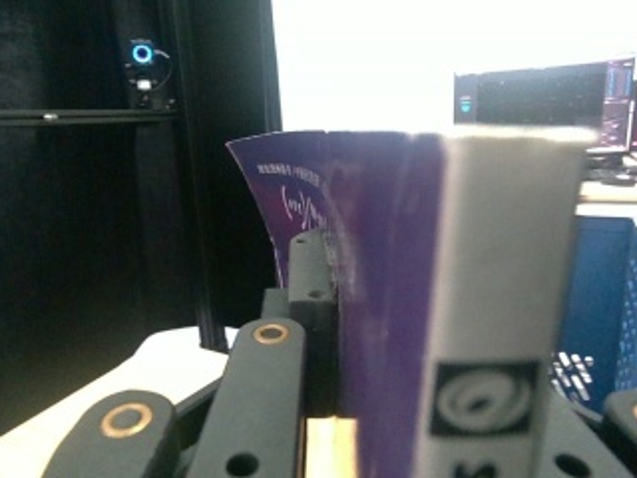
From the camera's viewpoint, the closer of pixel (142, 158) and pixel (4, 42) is pixel (4, 42).
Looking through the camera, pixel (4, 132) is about 1.2 m away.
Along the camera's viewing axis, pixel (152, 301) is 1.7 m out.
